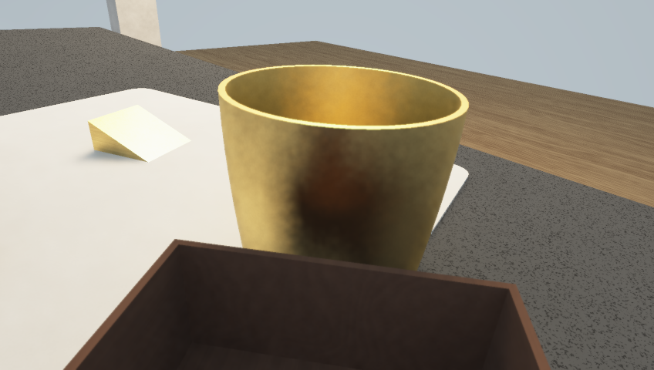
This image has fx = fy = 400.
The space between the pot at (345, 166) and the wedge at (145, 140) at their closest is 4.8 inches.
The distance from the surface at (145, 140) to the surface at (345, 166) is 9.2 inches.
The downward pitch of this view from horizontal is 27 deg.
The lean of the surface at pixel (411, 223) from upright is 5 deg.
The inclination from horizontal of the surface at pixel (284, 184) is 87 deg.
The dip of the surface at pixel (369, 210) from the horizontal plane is 86 deg.
